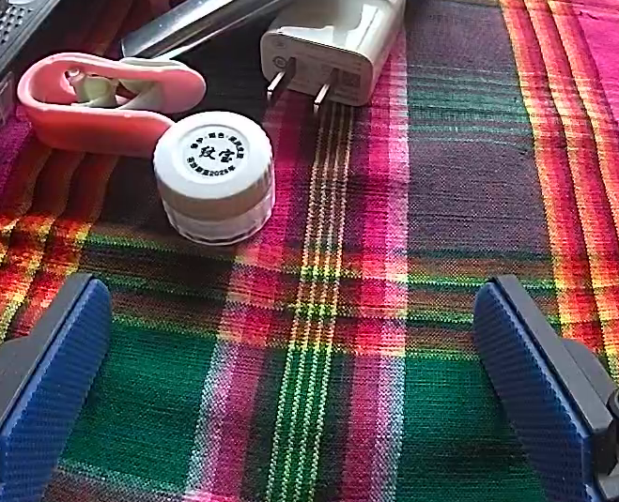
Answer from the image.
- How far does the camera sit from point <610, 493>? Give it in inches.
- 2.5 inches
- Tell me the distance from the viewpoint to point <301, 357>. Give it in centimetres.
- 12.1 centimetres
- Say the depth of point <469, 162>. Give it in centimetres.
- 14.9 centimetres
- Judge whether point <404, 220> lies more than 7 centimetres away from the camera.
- yes
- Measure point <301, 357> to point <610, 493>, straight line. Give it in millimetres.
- 71 millimetres
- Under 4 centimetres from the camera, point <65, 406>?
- no
